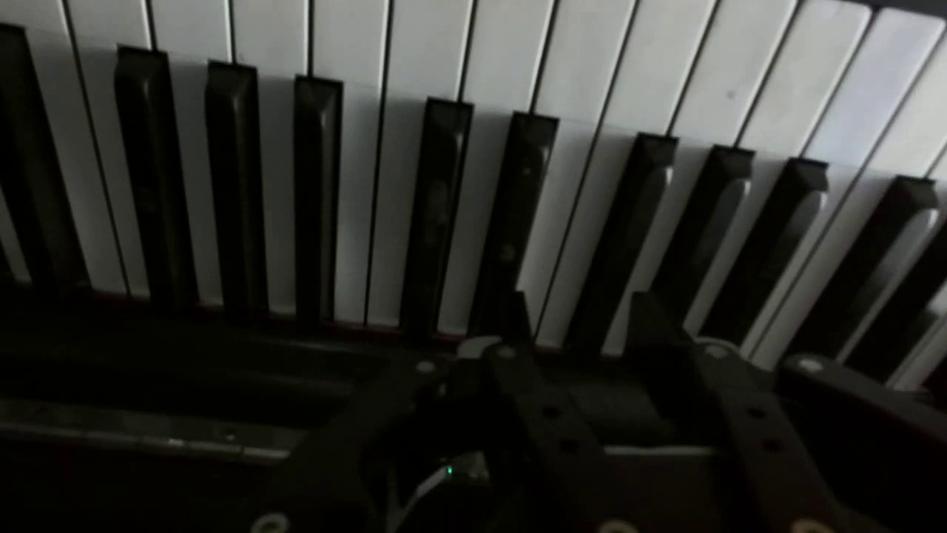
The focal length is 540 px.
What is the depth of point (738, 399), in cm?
10.0
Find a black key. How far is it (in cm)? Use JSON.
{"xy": [513, 215], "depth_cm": 18.3}
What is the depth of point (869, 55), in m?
0.161
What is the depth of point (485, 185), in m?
0.185
